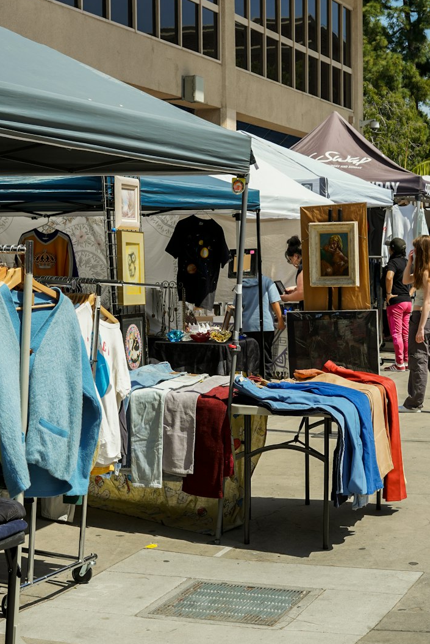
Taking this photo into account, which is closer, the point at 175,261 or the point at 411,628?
the point at 411,628

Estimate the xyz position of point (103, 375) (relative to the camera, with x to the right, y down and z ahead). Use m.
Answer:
(-0.63, 0.30, 5.71)

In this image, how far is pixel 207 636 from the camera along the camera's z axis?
4.78m

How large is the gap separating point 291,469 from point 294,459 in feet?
1.33

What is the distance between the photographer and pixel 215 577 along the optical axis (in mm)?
5678

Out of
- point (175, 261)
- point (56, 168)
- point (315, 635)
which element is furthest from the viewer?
point (175, 261)

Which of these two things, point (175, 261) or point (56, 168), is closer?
point (56, 168)

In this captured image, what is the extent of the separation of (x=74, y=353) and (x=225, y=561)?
6.10 ft

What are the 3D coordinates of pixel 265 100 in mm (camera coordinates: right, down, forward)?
(1205, -5271, 24114)

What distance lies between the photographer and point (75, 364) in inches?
190

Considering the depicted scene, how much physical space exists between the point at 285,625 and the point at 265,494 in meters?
2.69

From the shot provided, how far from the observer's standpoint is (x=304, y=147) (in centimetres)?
1714

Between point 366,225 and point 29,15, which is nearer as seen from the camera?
point 366,225

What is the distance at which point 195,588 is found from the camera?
5493 mm

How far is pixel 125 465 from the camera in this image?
6.45 metres

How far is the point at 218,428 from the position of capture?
6.22 m

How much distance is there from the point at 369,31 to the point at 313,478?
39793mm

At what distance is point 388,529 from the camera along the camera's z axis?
6.62m

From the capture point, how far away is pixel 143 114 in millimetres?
5295

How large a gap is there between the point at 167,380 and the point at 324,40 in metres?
22.8

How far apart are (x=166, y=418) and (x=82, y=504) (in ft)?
2.55

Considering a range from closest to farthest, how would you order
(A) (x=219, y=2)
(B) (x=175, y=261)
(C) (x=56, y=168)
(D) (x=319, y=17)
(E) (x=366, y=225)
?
1. (C) (x=56, y=168)
2. (E) (x=366, y=225)
3. (B) (x=175, y=261)
4. (A) (x=219, y=2)
5. (D) (x=319, y=17)

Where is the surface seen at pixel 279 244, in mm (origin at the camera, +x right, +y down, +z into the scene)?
(945, -1133, 14816)
